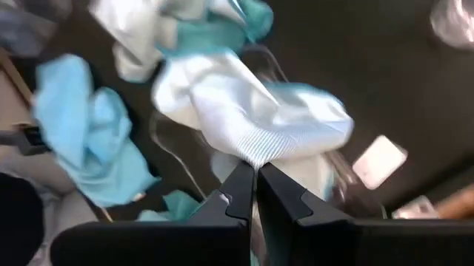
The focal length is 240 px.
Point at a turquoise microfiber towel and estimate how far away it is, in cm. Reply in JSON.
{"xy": [81, 117], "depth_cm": 38.4}
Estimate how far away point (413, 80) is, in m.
0.32
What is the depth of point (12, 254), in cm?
60.0
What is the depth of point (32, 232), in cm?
64.5
